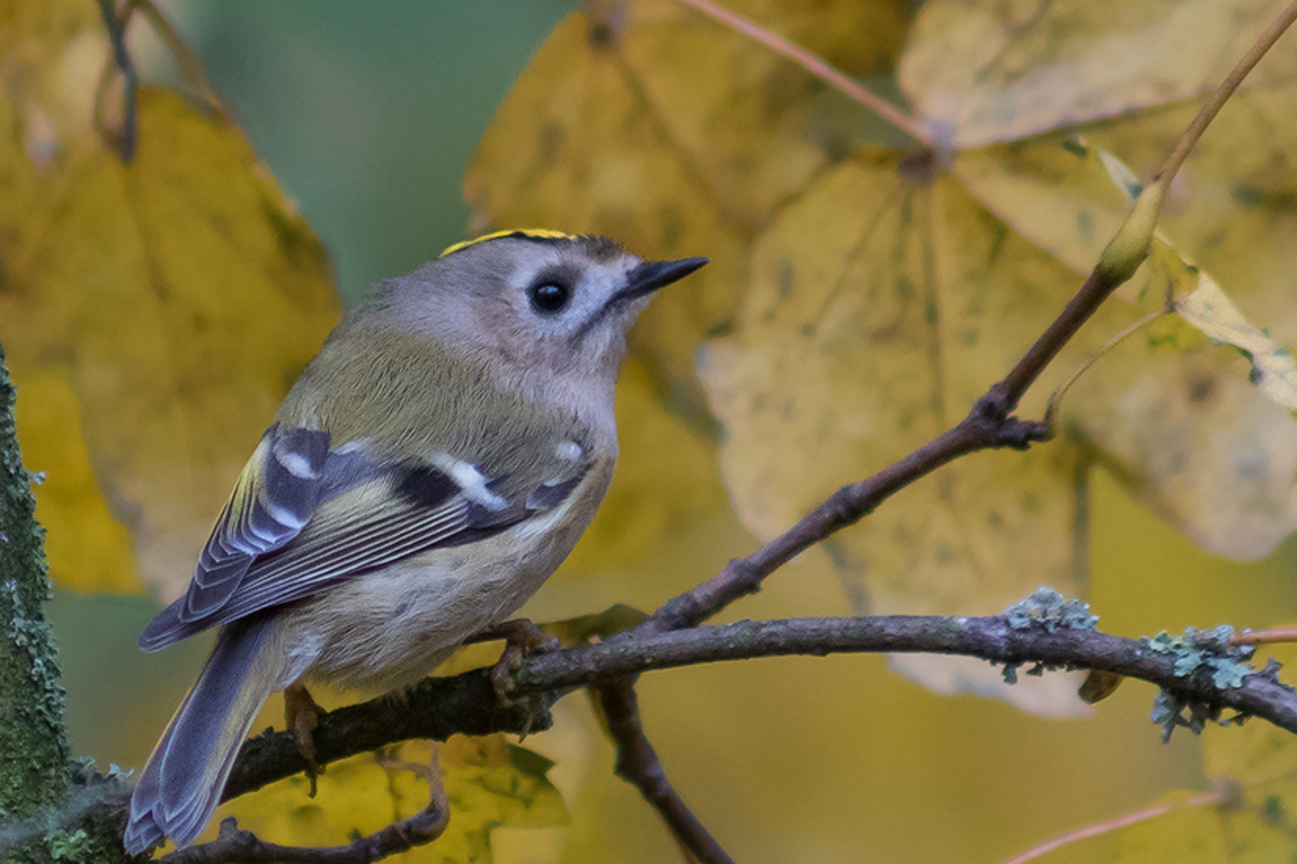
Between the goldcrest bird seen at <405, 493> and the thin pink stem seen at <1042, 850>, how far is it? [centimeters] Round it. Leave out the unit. 10
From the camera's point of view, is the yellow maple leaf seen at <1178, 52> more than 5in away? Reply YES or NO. YES
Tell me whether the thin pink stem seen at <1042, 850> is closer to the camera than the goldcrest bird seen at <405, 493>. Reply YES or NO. YES
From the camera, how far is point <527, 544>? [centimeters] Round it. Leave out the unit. 32
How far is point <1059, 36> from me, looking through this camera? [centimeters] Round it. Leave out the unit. 30
